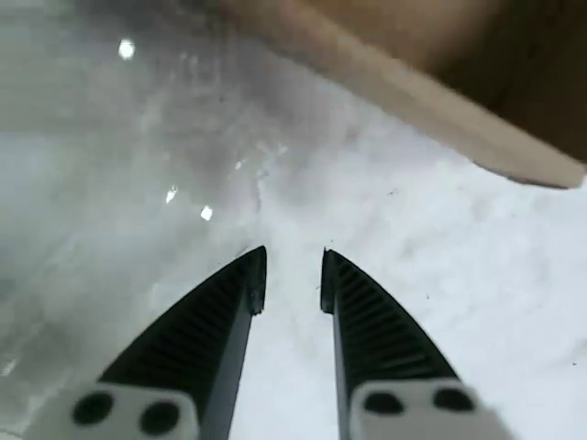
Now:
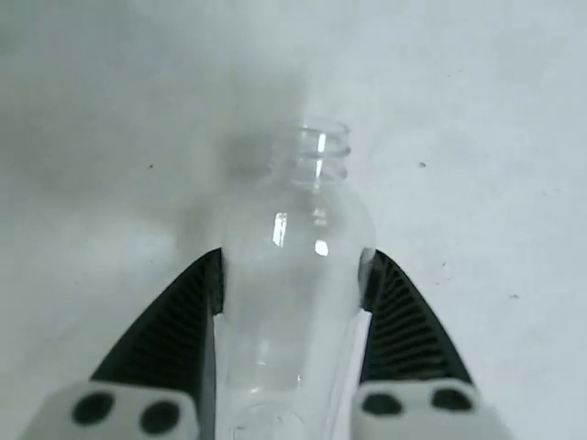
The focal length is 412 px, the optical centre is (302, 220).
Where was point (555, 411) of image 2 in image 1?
out of view
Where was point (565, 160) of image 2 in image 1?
out of view
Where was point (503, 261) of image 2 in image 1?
out of view
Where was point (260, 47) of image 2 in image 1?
out of view
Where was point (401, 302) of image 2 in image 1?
on the gripper
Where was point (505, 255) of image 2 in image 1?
out of view
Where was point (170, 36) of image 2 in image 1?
out of view
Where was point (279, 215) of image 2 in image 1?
out of view
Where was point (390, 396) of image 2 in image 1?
on the gripper
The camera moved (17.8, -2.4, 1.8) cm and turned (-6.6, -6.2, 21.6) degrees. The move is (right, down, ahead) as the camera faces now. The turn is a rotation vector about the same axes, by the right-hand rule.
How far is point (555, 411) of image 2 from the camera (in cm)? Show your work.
Match in image 1: out of view, so can't triangulate
Estimated depth ≈ 17.1 cm
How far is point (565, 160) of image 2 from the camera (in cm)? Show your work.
Match in image 1: out of view, so can't triangulate
Estimated depth ≈ 13.4 cm
